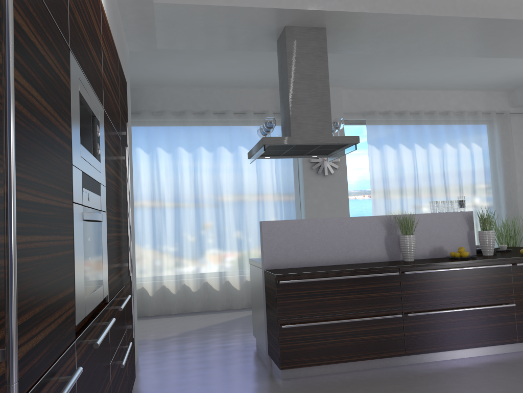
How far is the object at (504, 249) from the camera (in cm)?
492.8
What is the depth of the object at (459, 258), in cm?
431.8
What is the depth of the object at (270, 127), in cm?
450.7
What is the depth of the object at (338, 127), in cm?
469.1
